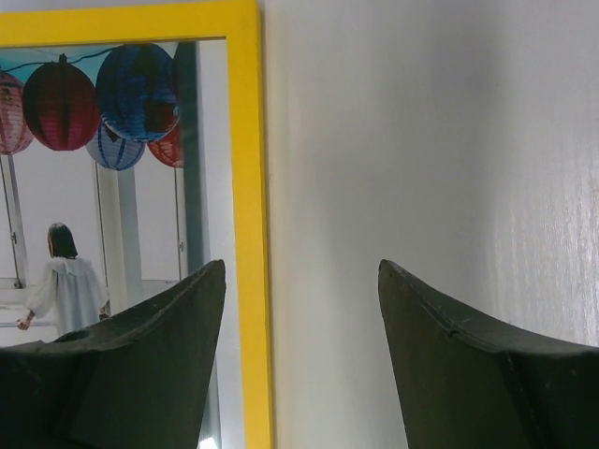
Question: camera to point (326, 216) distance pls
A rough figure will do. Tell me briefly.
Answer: Approximately 248 millimeters.

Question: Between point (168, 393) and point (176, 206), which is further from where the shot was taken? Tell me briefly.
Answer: Point (176, 206), I'd say.

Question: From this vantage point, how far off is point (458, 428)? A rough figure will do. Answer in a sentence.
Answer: It's about 76 millimeters away.

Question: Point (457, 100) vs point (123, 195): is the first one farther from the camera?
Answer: no

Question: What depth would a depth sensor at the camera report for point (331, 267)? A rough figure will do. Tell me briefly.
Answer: Looks like 252 millimeters.

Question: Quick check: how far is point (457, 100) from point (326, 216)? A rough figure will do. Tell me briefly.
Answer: roughly 105 millimeters

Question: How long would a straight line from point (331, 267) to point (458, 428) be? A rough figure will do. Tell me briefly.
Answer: About 177 millimeters apart.

